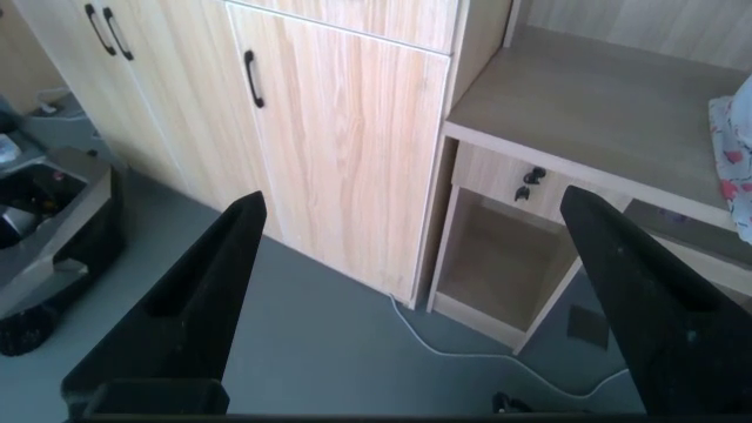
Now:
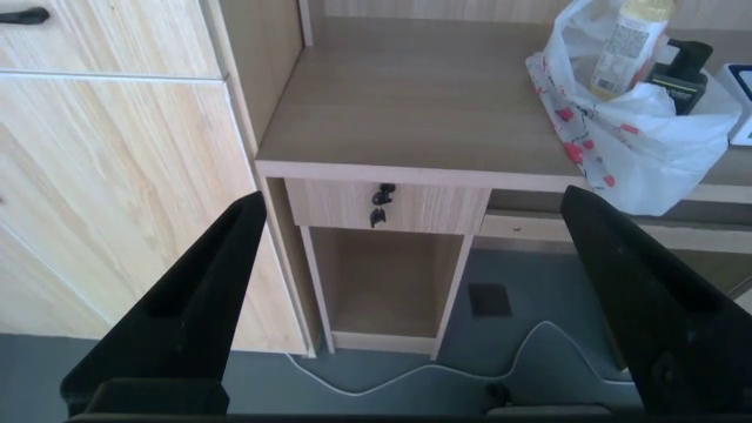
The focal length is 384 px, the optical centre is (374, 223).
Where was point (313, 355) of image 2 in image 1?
[412, 307]
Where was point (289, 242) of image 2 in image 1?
[438, 197]
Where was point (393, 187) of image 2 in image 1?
[544, 172]
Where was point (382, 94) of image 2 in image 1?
[558, 99]
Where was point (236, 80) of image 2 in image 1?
[457, 59]
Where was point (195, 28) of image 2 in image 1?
[448, 16]
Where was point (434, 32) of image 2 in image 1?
[623, 58]
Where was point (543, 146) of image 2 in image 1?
[697, 177]
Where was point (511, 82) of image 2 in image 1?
[686, 118]
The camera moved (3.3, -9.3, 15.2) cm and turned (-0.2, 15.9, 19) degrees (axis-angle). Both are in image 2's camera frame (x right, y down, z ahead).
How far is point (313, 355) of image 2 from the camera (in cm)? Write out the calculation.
Same point in image 1: (412, 307)
Lens distortion: small
Without the rotation = (412, 307) rotated by (0.2, -15.9, -19) degrees = (332, 306)
Parallax in y = 306 - 355 = -49 px
Pixels from centre = 306 - 223 = 83 px
Depth = (focal length * move down - pixels from centre * move ahead) / parallax = (384 * (-9.3) - 83 * 15.2) / (-49) = (-3571.2 - 1261.6) / (-49) = -4832.8 / (-49) = 98.6 cm
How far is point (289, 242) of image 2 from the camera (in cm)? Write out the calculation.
Same point in image 1: (438, 197)
Lens distortion: small
Without the rotation = (438, 197) rotated by (0.2, -15.9, -19) degrees = (320, 194)
Parallax in y = 194 - 242 = -48 px
Pixels from centre = 194 - 223 = -29 px
Depth = (focal length * move down - pixels from centre * move ahead) / parallax = (384 * (-9.3) - (-29) * 15.2) / (-48) = (-3571.2 - (-440.8)) / (-48) = -3130.4 / (-48) = 65.2 cm
